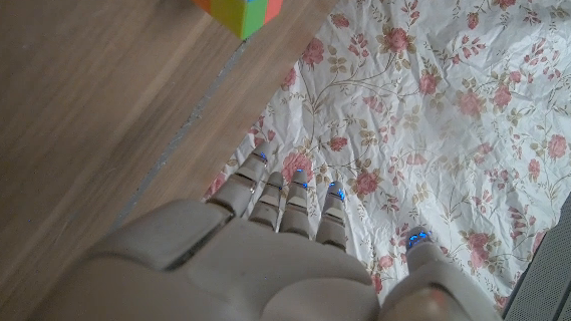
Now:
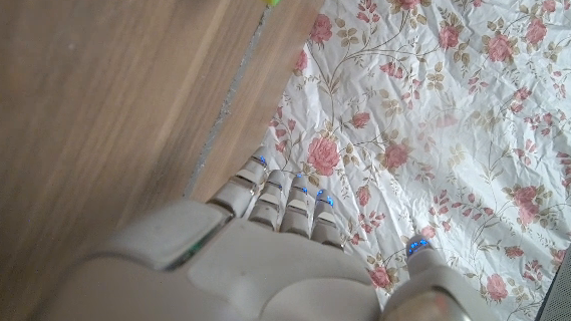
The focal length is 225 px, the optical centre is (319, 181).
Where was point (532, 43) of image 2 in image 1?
[498, 106]
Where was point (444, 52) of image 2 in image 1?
[422, 97]
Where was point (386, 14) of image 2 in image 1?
[375, 52]
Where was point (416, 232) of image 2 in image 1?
[375, 259]
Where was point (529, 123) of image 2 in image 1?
[488, 176]
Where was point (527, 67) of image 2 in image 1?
[491, 126]
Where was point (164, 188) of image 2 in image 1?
[115, 180]
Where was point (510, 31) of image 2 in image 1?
[481, 91]
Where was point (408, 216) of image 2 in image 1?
[370, 242]
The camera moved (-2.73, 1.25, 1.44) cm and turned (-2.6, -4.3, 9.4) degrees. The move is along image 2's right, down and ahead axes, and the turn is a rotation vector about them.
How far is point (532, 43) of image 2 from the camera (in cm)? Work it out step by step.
Same point in image 1: (498, 106)
Lens distortion: small, but non-square pixels can throw off triangulation
Depth ~ 52.5 cm
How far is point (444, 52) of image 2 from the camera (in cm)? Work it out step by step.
Same point in image 1: (422, 97)
Lens distortion: small, but non-square pixels can throw off triangulation
Depth ~ 52.6 cm
